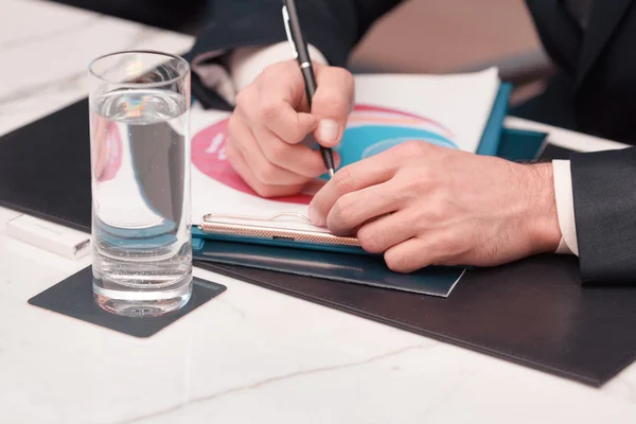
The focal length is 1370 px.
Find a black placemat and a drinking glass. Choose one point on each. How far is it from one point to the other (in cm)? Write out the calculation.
Black placemat: at (90, 312), depth ~ 83.4 cm
Drinking glass: at (140, 182), depth ~ 80.4 cm
Gap in the image plane ~ 8.5 cm
Depth gap = 83.4 - 80.4 = 3.0 cm
Distance = sqrt(gap in the image plane**2 + depth gap**2) = sqrt(8.5**2 + 3.0**2) = 9.0 cm
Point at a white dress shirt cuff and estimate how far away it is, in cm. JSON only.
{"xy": [565, 207], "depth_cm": 91.1}
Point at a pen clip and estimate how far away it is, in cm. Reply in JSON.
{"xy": [289, 32], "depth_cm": 99.7}
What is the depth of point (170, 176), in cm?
81.0
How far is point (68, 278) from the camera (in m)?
0.869
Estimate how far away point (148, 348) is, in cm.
80.9
